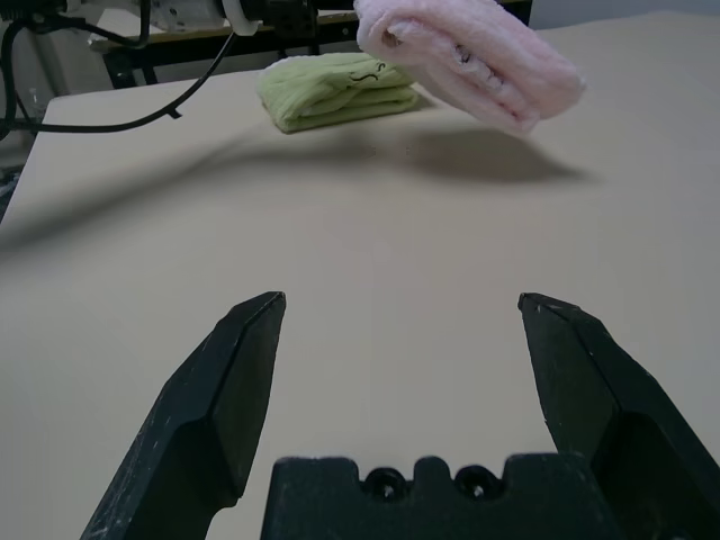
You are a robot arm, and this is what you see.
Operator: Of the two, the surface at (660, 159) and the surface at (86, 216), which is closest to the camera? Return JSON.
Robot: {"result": "surface at (86, 216)"}
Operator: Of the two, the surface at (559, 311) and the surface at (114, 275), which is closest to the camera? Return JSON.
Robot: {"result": "surface at (559, 311)"}
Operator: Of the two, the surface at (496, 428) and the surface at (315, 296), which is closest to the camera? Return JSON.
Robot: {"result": "surface at (496, 428)"}
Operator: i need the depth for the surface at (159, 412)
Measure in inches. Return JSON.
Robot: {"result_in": 3.0}
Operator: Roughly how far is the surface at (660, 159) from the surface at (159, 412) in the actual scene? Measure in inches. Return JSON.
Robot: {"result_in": 18.4}
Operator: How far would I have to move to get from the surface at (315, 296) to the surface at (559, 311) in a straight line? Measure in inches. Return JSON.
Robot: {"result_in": 6.4}
